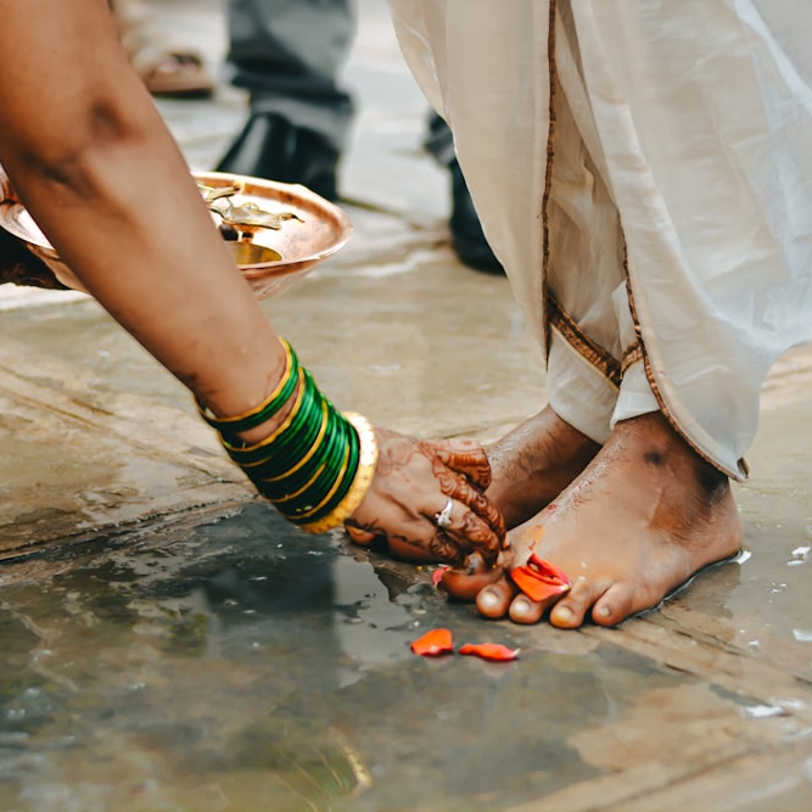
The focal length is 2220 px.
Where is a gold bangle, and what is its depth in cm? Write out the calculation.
Position in the image: (359, 476)
Opposite edges: (331, 528), (370, 424)
Span in the image = √((370 - 331)² + (528 - 424)²) = 111 px
True span ≈ 7.1 cm
Distance = focal length × true span / span in the image = 2220 × 7.1 / 111 = 142.0 cm
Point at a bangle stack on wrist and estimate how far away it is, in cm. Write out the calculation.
Position in the image: (304, 453)
Opposite edges: (266, 399), (353, 511)
Span in the image = √((353 - 266)² + (511 - 399)²) = 142 px
True span ≈ 8.9 cm
Distance = focal length × true span / span in the image = 2220 × 8.9 / 142 = 139.1 cm
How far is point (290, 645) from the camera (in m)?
1.411
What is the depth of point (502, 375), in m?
1.988
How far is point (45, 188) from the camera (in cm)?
129.7
